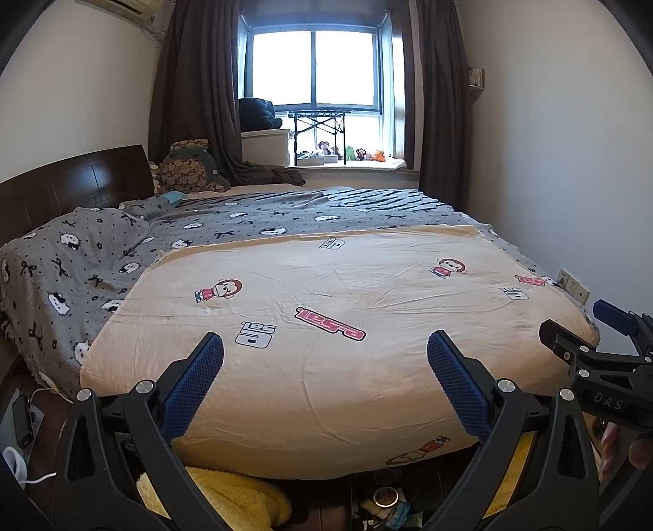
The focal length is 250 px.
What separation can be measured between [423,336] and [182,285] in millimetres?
574

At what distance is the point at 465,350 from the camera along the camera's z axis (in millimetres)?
365

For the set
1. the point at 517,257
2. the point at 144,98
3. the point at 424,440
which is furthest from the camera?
the point at 144,98

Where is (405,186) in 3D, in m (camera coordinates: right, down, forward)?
(0.642, -0.628, 1.923)

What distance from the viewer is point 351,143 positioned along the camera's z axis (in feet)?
8.054

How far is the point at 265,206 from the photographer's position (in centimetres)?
119.7

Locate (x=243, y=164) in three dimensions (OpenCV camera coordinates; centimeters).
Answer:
(-62.5, -74.9, 173.2)

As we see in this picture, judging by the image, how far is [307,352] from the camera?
1.279 feet

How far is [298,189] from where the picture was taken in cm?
167.0

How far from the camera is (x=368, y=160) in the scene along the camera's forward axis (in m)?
2.445

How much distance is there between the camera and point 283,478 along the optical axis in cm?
33.0

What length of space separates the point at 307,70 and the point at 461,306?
2.662 m

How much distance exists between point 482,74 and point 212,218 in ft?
7.279

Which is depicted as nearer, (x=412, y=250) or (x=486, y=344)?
(x=486, y=344)

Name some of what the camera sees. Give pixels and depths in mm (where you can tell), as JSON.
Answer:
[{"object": "windowsill", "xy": [352, 165], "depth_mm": 1899}, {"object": "grey patterned cover", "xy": [81, 253]}, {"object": "beige cartoon blanket", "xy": [346, 310], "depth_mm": 489}]

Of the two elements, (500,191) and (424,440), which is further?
(500,191)

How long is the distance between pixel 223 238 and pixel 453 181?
1.721m

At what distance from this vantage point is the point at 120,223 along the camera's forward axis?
2.526 ft
